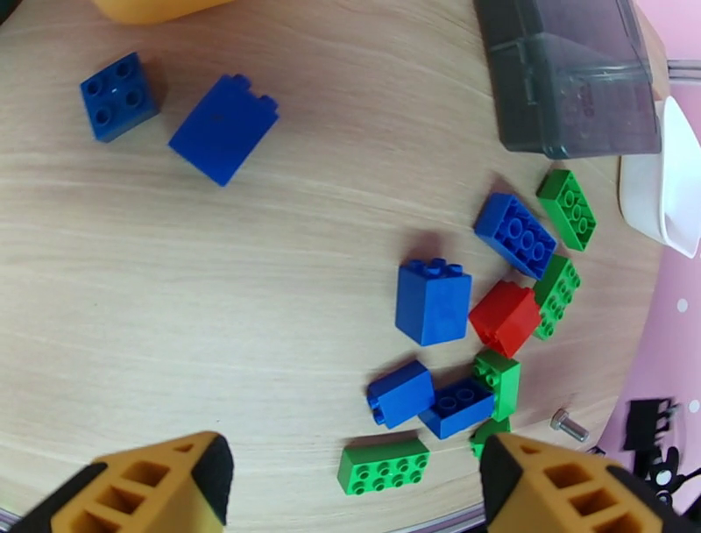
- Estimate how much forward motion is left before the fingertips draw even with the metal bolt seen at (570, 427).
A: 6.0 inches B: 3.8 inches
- A
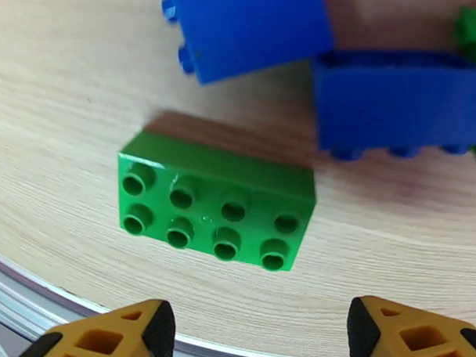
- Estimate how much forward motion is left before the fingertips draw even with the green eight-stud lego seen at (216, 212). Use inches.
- 0.9 inches
